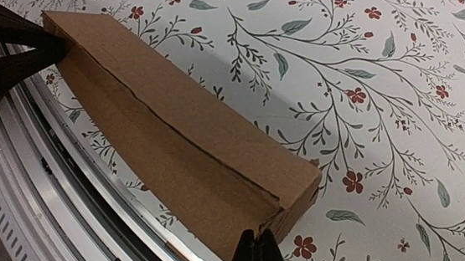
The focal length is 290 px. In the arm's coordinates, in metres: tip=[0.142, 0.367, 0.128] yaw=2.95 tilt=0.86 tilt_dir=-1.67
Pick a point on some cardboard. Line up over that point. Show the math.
Cardboard: pixel (223, 176)
Spot straight below the gripper: (272, 226)
Offset right in the picture ≈ -0.020 m
Offset up in the picture ≈ 0.029 m
Picture right, in the arm's axes = (cos(yaw), sin(yaw)) = (cos(2.95), sin(2.95)) = (-0.982, 0.190)
Picture up, in the arm's axes = (-sin(yaw), cos(yaw)) = (-0.190, -0.982)
Move = offset right · picture right + offset up · picture up = -0.020 · (-0.982, 0.190) + 0.029 · (-0.190, -0.982) = (0.014, -0.032) m
New position = tip + move = (0.142, 0.367) + (0.014, -0.032) = (0.156, 0.335) m
Distance to move = √(0.014² + (-0.032)²) = 0.035 m
Lined up to begin with (within 0.02 m)? 0.035 ≥ 0.02, so no
